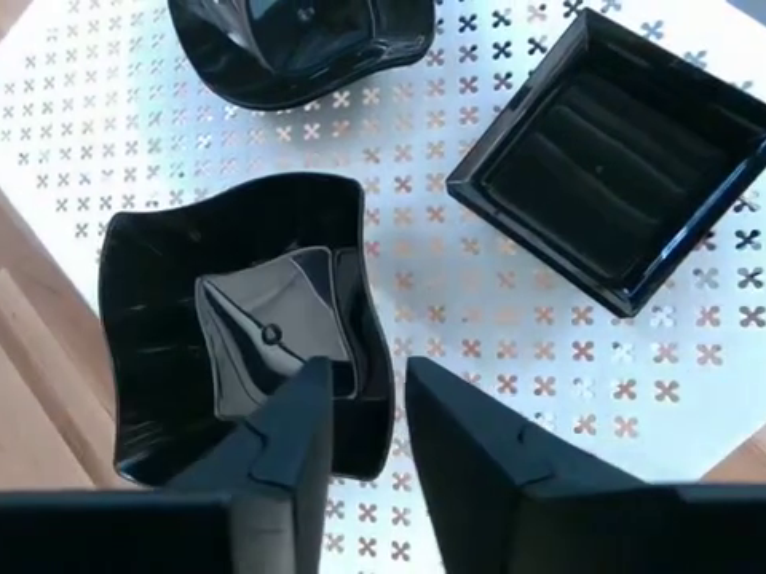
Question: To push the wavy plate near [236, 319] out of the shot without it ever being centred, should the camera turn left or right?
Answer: right

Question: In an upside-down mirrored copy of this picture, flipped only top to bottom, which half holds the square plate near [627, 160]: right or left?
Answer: right

